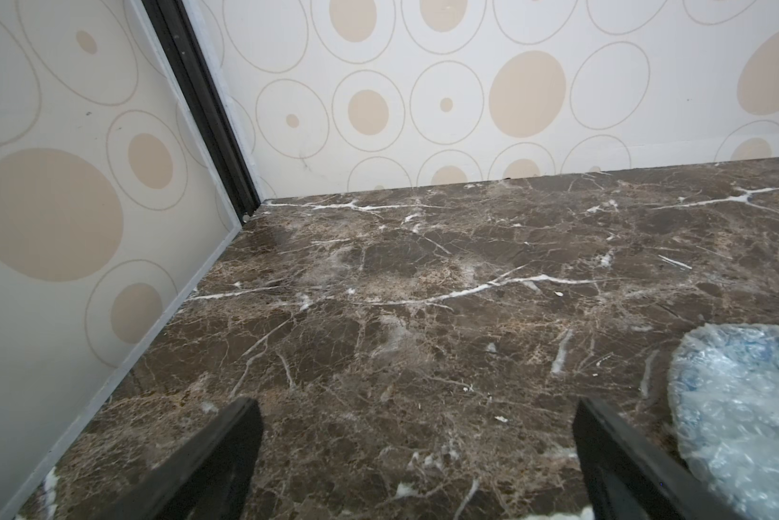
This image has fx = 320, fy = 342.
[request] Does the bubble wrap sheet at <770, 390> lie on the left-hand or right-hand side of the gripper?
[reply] Looks like right.
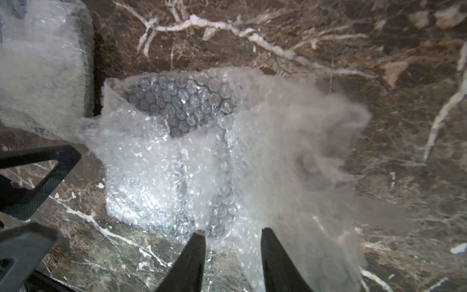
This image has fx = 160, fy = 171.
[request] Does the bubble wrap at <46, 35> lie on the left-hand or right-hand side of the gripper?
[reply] Looks like left.
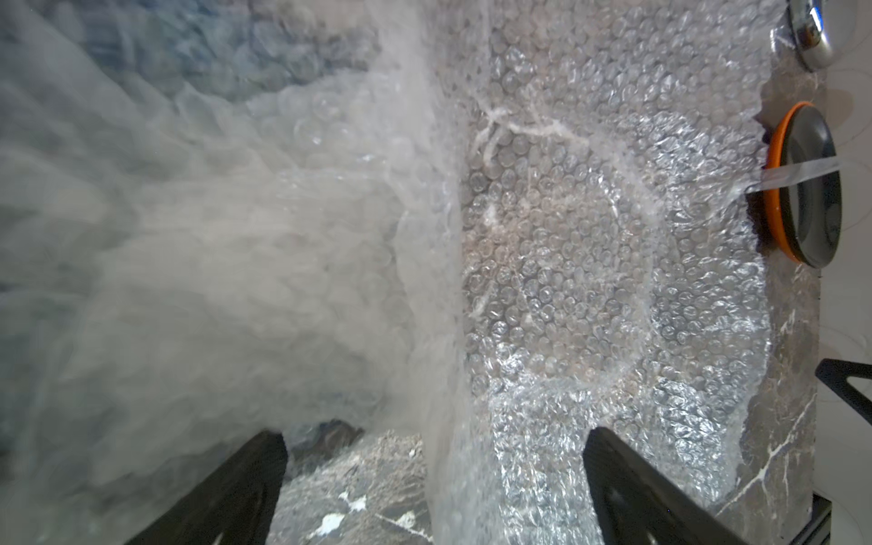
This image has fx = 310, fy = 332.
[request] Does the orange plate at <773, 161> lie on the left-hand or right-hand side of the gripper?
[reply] Looks like right.
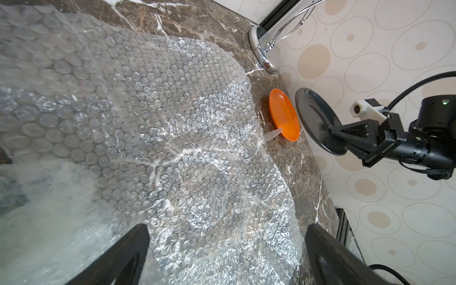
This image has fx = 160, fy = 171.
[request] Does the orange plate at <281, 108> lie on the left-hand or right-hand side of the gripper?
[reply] Looks like right.
